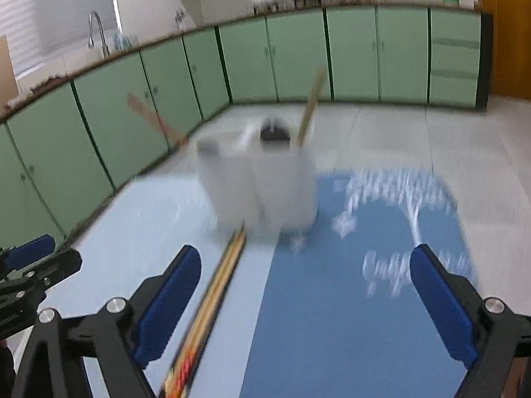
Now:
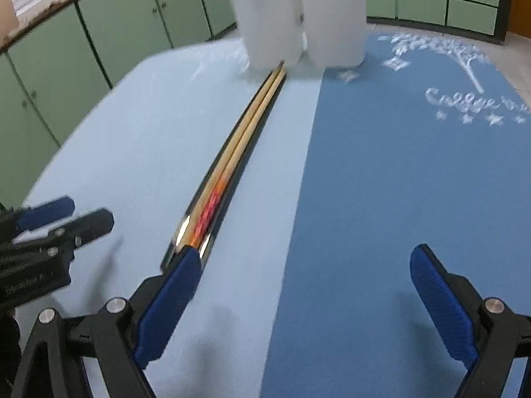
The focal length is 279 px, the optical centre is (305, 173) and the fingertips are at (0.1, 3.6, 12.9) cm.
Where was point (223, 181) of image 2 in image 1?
[194, 349]
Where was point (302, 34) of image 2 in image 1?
[258, 202]
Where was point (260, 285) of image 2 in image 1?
out of view
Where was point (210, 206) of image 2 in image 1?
[186, 366]
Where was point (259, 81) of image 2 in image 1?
[223, 244]
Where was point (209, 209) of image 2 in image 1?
[185, 368]
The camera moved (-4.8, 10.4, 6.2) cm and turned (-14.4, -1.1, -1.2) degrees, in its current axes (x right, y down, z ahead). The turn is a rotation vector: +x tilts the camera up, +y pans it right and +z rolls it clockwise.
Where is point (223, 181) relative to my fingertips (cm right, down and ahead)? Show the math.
Match in image 1: (194, 349)
Lens distortion: too large to triangulate
Depth: about 18.9 cm
Right of the camera: about -5.7 cm
Down from the camera: about 0.5 cm
Offset = (right, down, depth) - fingertips = (-5.7, 0.5, 18.9) - (0.1, 3.6, 12.9) = (-5.8, -3.1, 6.0) cm
Between the fingers? no
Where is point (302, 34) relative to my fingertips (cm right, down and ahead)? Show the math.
Match in image 1: (258, 202)
Lens distortion: too large to triangulate
Depth: about 29.4 cm
Right of the camera: about -0.4 cm
Down from the camera: about -16.1 cm
Offset = (right, down, depth) - fingertips = (-0.4, -16.1, 29.4) - (0.1, 3.6, 12.9) = (-0.5, -19.7, 16.5) cm
Between the fingers? no
